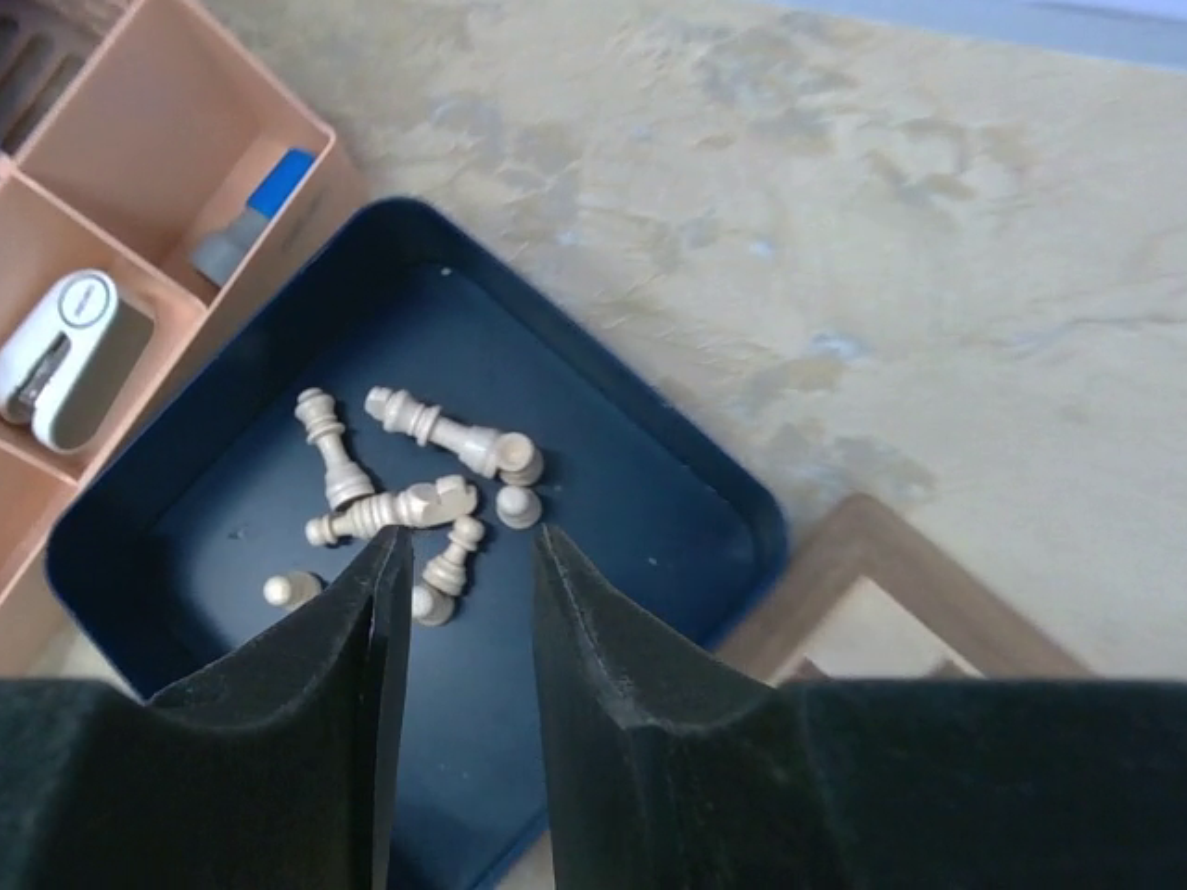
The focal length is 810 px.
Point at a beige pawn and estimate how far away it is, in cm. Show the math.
Location: (444, 573)
Opposite edges: (437, 591), (474, 518)
Span in the image = √((474 − 437)² + (591 − 518)²) = 82 px
Physical span ≈ 2.9 cm
Depth = focal length × physical span ÷ span in the image = 810 × 2.9 ÷ 82 = 28.6 cm
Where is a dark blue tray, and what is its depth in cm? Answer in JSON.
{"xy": [407, 314], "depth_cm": 32.7}
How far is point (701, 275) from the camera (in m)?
0.315
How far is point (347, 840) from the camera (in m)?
0.078
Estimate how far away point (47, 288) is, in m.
0.300
